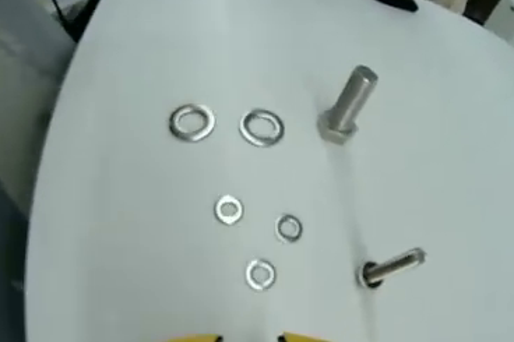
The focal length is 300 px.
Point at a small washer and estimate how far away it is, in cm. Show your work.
Location: (190, 109)
Edges: (169, 122), (214, 122)
Size in the image = 214 - 169 = 45 px
True size ≈ 3.5 cm
Distance = focal length × true size / size in the image = 300 × 3.5 / 45 = 23.3 cm
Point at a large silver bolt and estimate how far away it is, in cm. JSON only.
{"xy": [335, 123], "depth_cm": 21.6}
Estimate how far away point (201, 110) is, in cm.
22.6
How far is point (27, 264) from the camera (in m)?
0.164
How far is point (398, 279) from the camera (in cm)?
18.6
